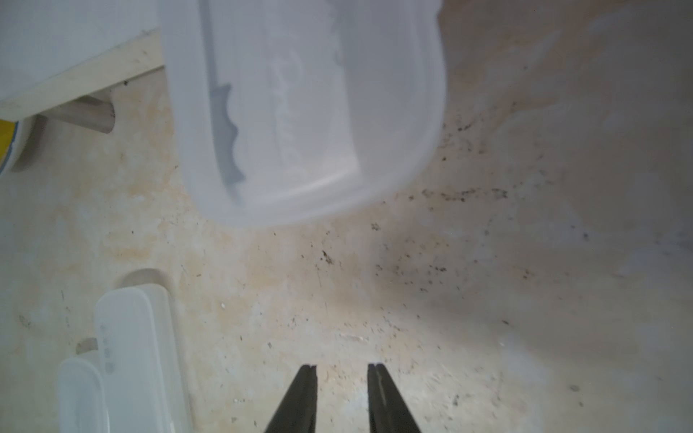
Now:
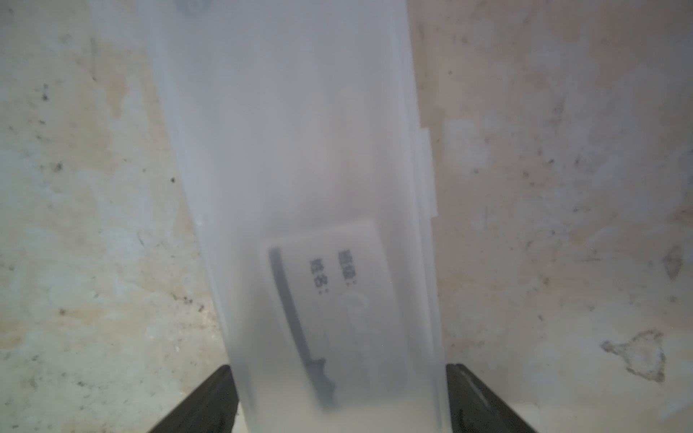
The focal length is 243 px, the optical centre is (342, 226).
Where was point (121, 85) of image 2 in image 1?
[527, 407]
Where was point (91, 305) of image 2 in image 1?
out of view
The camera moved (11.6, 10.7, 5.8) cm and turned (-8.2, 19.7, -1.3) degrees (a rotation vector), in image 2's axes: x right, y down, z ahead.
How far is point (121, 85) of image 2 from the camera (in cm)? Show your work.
Same point in image 1: (527, 407)
Lens distortion: small, but non-square pixels can throw off triangulation
Depth by eye ≈ 8.5 cm
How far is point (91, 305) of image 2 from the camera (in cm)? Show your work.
Same point in image 1: out of view, so can't triangulate
Depth by eye ≈ 9.8 cm
